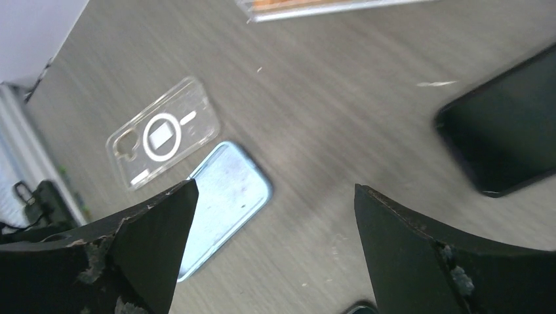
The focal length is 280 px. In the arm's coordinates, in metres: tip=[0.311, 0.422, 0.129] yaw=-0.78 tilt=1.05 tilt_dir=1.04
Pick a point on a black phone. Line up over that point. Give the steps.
Black phone: at (495, 125)
Spot straight below the gripper: (325, 191)
Error right in the picture ≈ 0.126 m
Error up in the picture ≈ 0.046 m
Picture right, in the arm's axes = (cos(yaw), sin(yaw)) = (cos(-0.78), sin(-0.78)) = (0.711, -0.703)
Picture up, in the arm's axes = (-sin(yaw), cos(yaw)) = (0.703, 0.711)
Move = error right × picture right + error up × picture up = 0.126 × (0.711, -0.703) + 0.046 × (0.703, 0.711) = (0.122, -0.056) m
New position = tip + move = (0.311, 0.422) + (0.122, -0.056) = (0.433, 0.366) m
Length of the move = √(0.122² + (-0.056)²) = 0.134 m
Lined up to begin with (within 0.02 m)? 0.134 ≥ 0.02, so no
